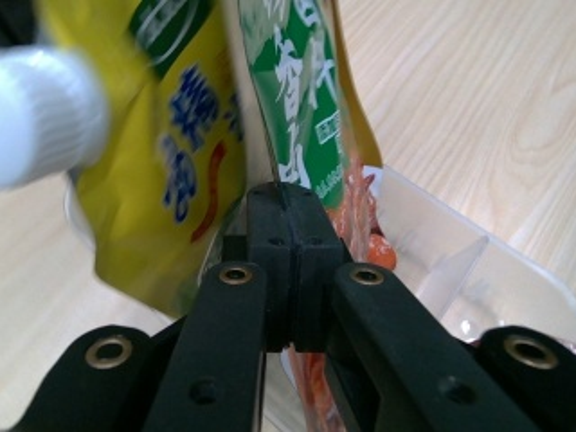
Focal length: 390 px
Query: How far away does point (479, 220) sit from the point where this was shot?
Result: 284 mm
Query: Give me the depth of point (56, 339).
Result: 226 mm
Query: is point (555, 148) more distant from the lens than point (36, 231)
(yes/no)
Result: yes
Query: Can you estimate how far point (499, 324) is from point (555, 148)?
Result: 152 mm
